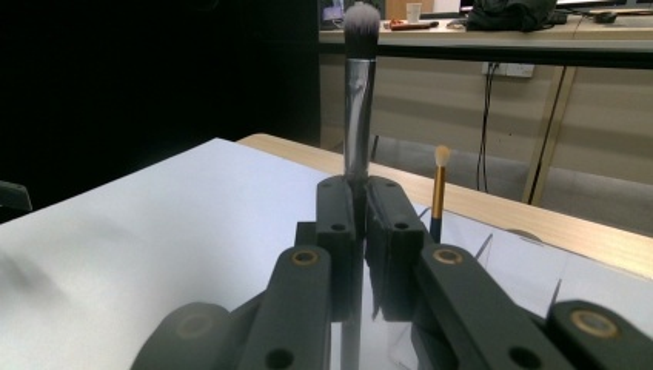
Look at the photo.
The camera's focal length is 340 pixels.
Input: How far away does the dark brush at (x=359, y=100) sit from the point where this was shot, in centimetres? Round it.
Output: 8 cm
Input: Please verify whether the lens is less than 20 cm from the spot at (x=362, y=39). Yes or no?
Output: yes
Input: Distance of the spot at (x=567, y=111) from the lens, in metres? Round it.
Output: 1.21 m
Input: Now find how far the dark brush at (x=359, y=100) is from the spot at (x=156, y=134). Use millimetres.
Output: 1405 mm
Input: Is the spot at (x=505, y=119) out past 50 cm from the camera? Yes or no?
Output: yes
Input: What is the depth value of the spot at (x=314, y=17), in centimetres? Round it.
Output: 128 cm
